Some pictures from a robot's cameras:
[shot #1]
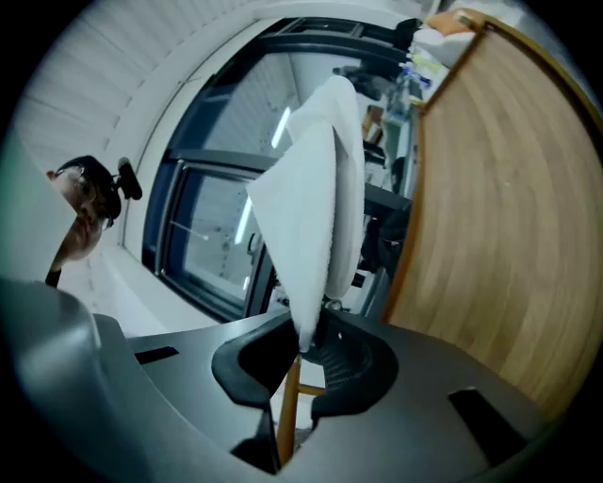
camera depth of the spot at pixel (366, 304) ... 77.3 centimetres
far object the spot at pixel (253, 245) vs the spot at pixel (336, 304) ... The spot at pixel (336, 304)
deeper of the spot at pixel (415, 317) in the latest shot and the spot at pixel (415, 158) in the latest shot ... The spot at pixel (415, 158) in the latest shot
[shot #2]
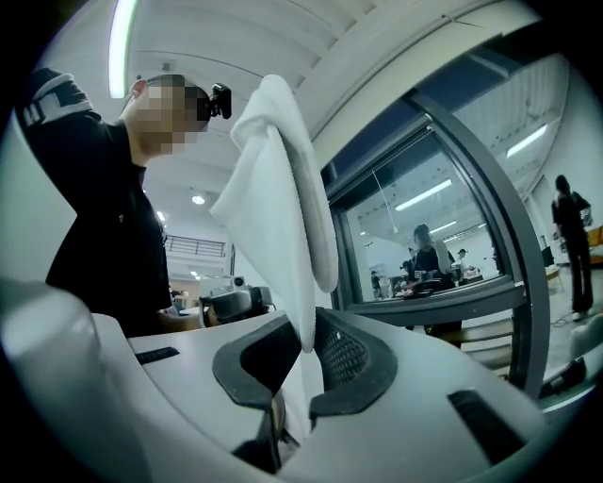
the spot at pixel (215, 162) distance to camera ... 165.5 centimetres
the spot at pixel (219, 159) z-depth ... 162.8 centimetres
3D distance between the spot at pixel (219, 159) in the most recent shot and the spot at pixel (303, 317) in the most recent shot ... 227.4 centimetres
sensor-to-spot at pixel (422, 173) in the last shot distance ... 59.9 centimetres
